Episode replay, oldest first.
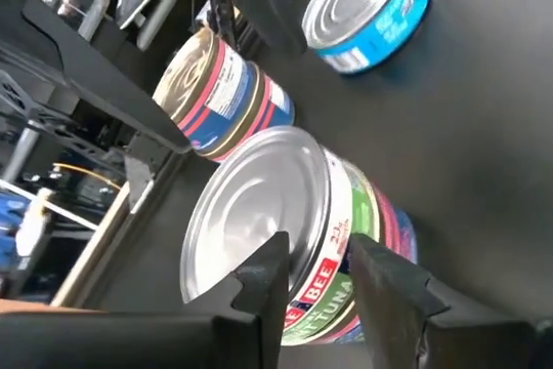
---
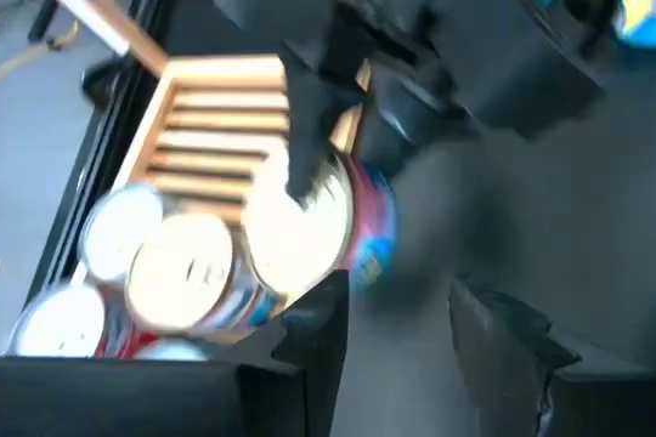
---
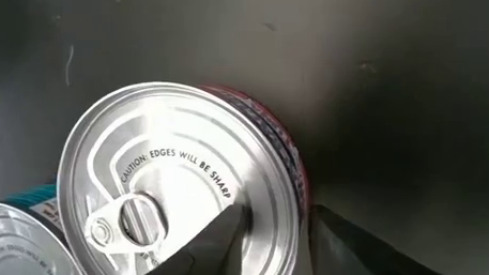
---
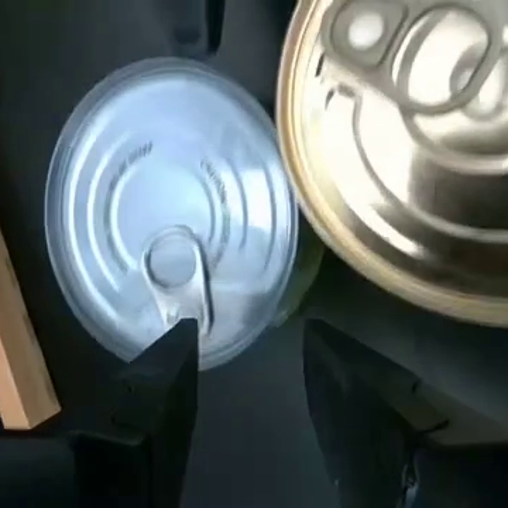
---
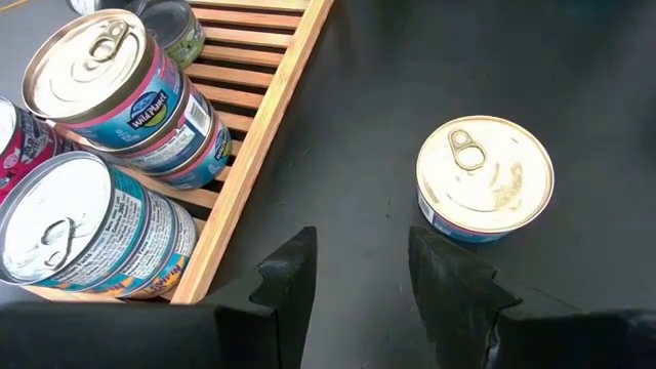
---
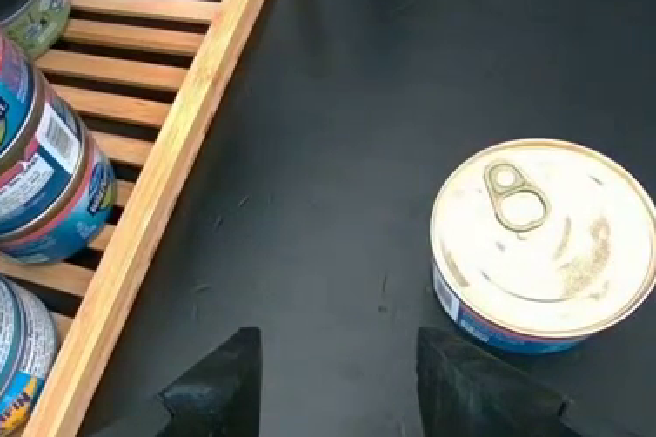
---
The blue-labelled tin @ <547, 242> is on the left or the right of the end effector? right
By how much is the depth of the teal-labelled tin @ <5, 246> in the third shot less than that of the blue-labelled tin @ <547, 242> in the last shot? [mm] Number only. 85
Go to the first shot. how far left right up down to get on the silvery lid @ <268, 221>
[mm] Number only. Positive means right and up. [-19, 2]
